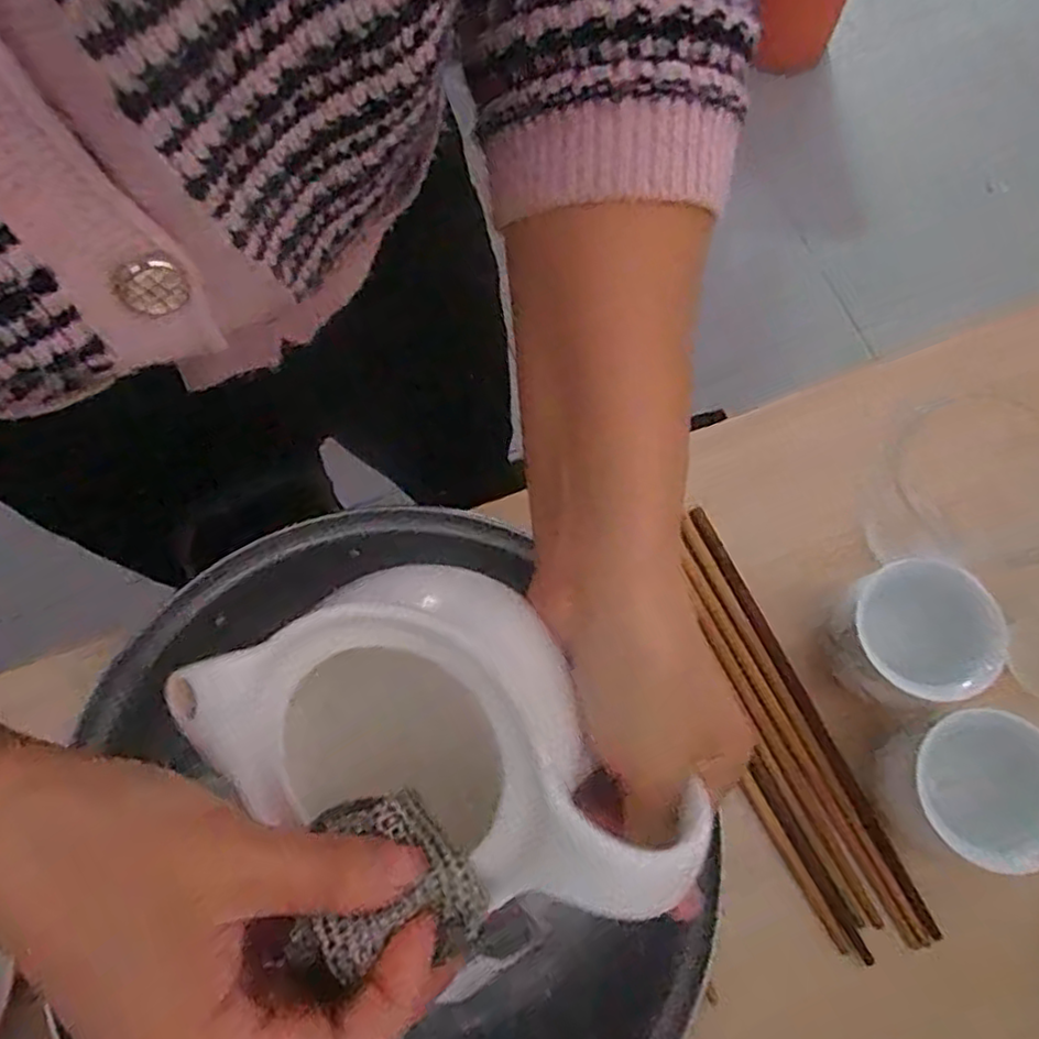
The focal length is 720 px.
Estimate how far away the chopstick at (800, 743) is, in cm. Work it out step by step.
Endpoints: (682, 525), (920, 948)
Real size ≈ 25.5 cm
Size in the image = √((920 − 682)² + (948 − 525)²) = 485 px
Distance = focal length × real size / size in the image = 720 × 25.5 / 485 = 37.9 cm
